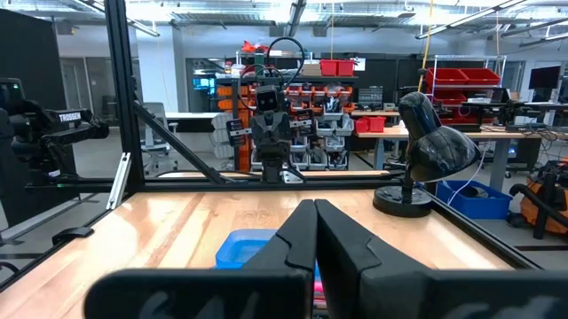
Prompt: Camera-wise, the surface at (494, 231) or the surface at (379, 35), which is closer? Format: JSON
Response: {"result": "surface at (494, 231)"}

Prompt: Check whether the surface at (227, 89) lies at a greater depth than the surface at (332, 112). Format: JSON
Response: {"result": true}

Prompt: In terms of distance from the camera, does the surface at (15, 32) exceed the surface at (93, 146)? Format: JSON
Response: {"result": false}

Prompt: Report the depth value at the surface at (105, 81). Answer in cm. Format: JSON
Response: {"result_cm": 434}

Prompt: How far is the surface at (93, 146) from the surface at (227, 89) (cm)? Format: JSON
Response: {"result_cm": 228}

